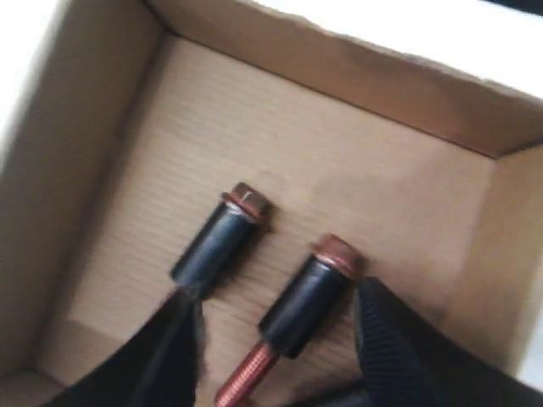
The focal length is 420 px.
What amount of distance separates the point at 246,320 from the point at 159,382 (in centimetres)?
7.9

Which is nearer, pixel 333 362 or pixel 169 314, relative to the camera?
pixel 169 314

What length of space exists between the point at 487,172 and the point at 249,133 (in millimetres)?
91

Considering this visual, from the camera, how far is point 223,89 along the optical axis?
0.166 m

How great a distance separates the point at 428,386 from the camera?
7.0 cm

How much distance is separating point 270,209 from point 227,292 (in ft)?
0.117

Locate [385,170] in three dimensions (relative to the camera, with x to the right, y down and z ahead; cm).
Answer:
(4.3, -0.6, 15.8)

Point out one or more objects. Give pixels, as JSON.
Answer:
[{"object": "box", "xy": [382, 85]}]

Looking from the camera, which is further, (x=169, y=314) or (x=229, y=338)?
(x=229, y=338)

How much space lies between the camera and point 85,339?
0.158 meters

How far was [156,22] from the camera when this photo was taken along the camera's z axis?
0.160 meters

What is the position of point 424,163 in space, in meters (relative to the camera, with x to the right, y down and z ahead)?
(0.057, -0.008, 0.157)

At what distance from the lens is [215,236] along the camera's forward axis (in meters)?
0.137

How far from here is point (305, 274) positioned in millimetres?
138

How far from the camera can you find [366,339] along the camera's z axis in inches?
4.20

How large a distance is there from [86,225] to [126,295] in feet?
0.101

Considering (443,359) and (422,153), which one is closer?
(443,359)

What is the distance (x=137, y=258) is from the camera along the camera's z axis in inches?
6.31
